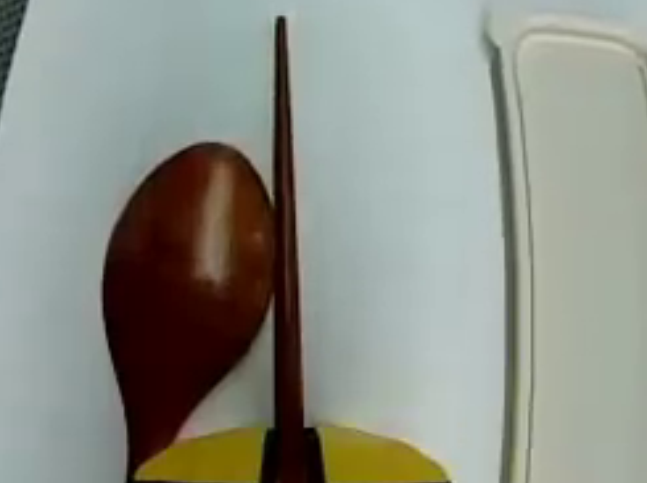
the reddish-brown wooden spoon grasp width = 38 mm.
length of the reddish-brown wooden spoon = 64 mm.
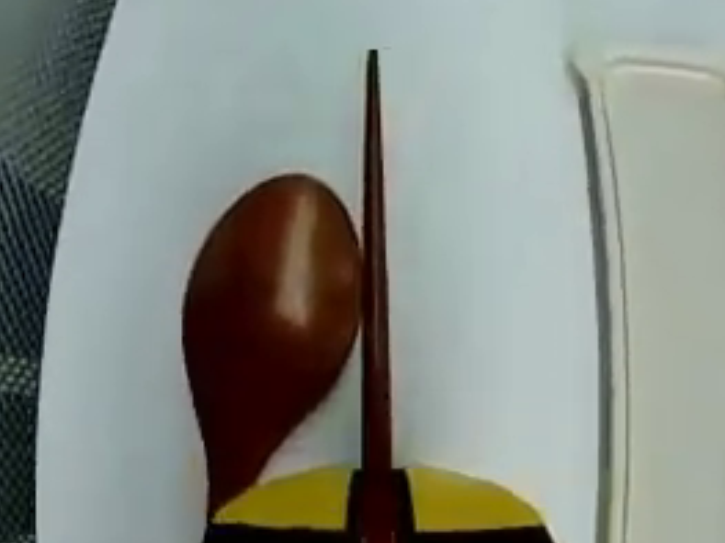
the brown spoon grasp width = 38 mm.
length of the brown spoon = 64 mm.
